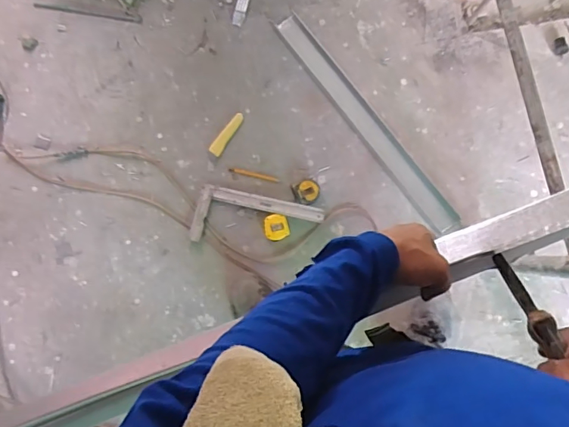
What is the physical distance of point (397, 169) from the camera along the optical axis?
4.100 feet

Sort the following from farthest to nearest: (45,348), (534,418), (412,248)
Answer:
1. (45,348)
2. (412,248)
3. (534,418)

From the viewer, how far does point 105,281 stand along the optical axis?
49.19 inches

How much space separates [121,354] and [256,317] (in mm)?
983

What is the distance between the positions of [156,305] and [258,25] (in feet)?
2.693

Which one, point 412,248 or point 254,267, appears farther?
point 254,267

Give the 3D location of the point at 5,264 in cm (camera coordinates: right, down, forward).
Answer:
(-76.6, 14.0, 128.1)

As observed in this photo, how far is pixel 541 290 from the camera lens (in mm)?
1177

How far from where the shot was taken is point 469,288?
123.7 cm

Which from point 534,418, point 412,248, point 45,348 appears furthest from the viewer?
point 45,348

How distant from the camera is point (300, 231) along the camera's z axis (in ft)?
4.035

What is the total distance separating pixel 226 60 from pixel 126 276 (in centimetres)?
66.3

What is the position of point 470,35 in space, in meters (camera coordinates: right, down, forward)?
(0.507, -0.485, 1.276)

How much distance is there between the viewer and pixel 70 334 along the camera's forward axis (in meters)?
1.219

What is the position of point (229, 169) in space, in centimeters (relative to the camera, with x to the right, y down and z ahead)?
(-15.1, -12.1, 127.3)

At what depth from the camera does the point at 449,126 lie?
127.4cm

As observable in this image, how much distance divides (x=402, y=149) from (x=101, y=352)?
95.2 centimetres

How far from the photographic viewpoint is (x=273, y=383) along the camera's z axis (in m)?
0.248

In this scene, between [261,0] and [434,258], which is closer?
[434,258]

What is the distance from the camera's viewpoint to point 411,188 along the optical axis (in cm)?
123.7

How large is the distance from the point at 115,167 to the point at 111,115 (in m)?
0.151

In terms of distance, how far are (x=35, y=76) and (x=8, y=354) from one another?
77.4cm
